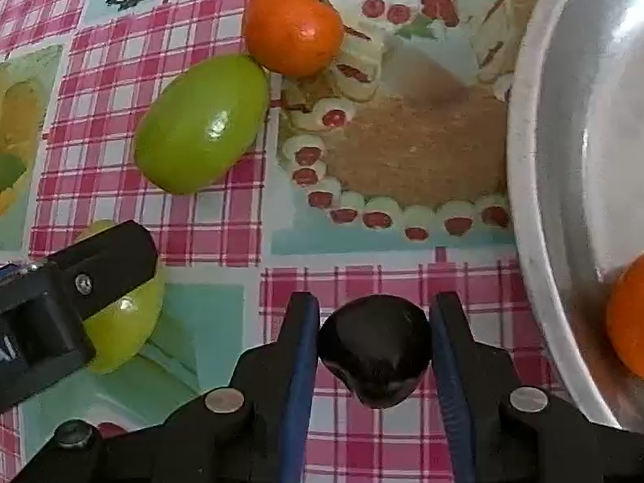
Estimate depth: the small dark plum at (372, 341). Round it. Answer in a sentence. Its depth is about 11 cm.
